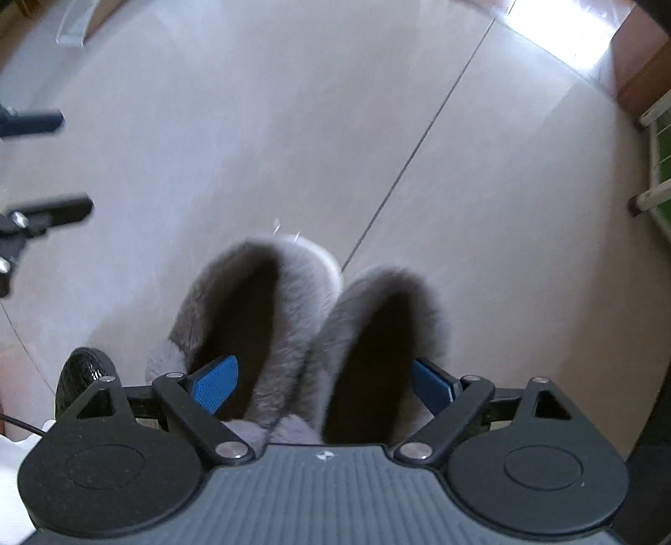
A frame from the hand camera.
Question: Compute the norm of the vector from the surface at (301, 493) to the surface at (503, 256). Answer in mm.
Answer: 232 millimetres

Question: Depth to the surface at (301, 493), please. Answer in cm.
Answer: 4.3 centimetres

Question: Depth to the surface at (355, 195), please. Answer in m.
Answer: 0.268 metres

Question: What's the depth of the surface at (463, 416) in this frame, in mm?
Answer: 64 millimetres

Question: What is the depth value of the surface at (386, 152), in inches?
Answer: 10.4 inches

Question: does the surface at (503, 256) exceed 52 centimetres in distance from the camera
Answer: No

